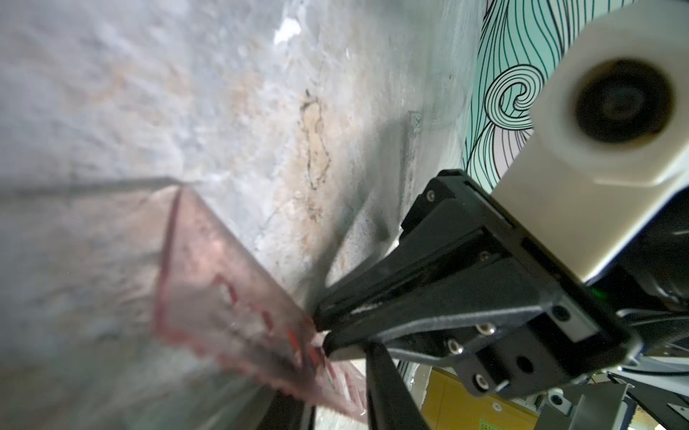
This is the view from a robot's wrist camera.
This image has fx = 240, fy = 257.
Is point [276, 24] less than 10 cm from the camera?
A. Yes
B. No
A
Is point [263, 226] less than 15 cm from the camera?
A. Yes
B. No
A
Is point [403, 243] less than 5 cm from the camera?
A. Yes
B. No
B
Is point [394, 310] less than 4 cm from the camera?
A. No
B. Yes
A
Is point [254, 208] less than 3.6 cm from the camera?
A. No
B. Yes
A
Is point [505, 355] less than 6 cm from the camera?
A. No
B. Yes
A
